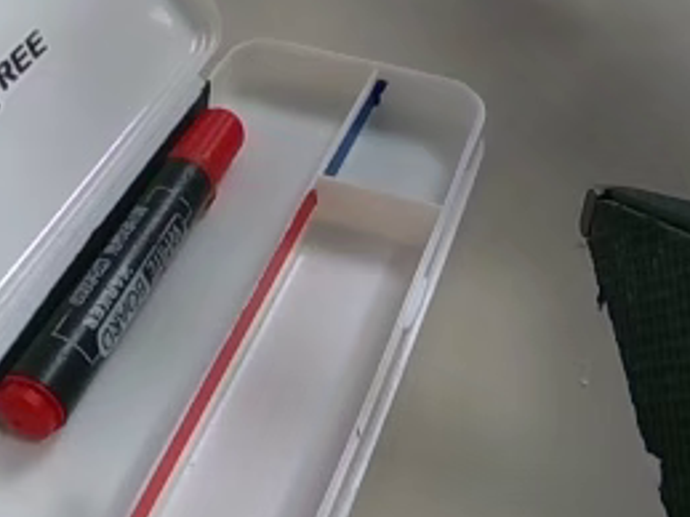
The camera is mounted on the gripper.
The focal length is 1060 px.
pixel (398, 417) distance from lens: 257 millimetres.
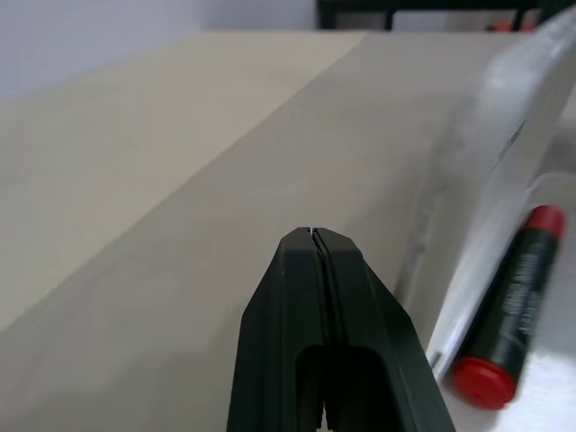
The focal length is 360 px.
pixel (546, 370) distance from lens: 136 millimetres.
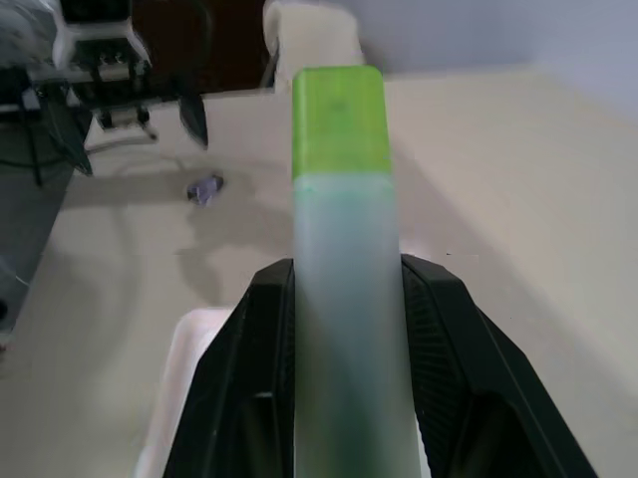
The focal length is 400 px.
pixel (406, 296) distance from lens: 85 millimetres.
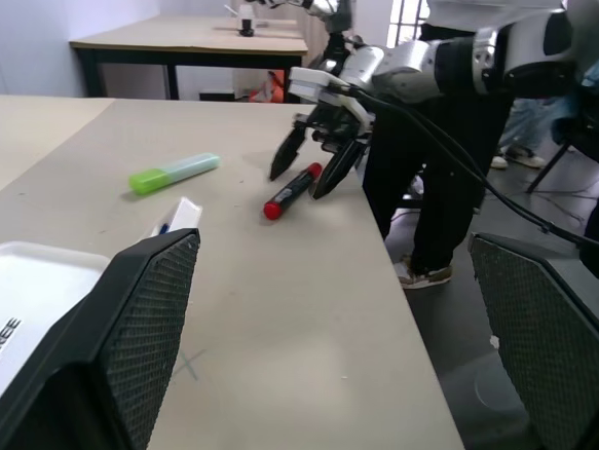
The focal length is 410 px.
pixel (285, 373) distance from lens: 247 millimetres.
